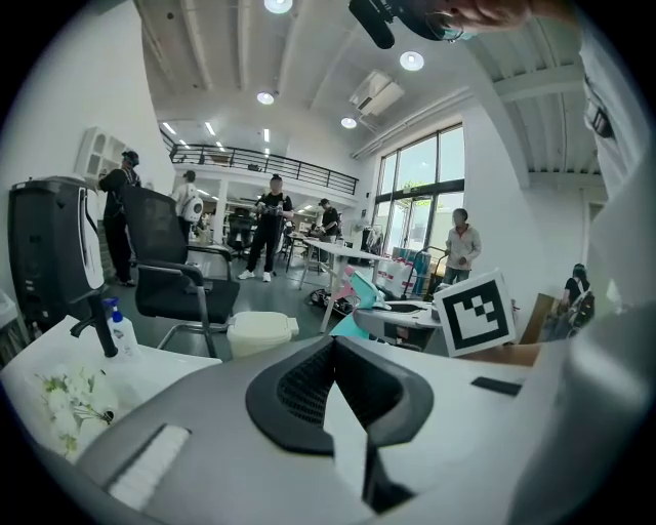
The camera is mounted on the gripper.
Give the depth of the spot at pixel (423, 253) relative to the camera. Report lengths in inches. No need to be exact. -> 100 in
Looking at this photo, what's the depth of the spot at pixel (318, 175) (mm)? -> 5475 mm
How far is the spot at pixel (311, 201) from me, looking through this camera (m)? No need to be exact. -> 5.94 m
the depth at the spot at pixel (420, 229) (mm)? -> 3794 mm
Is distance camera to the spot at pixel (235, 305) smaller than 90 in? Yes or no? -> Yes
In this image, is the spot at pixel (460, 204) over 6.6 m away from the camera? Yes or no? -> No
